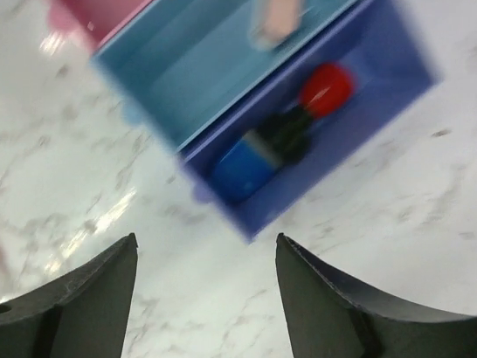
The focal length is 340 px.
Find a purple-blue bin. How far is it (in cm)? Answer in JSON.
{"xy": [367, 40], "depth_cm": 25.4}
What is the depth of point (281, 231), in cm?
31.7
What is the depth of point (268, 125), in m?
0.258
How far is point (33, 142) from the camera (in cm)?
27.6
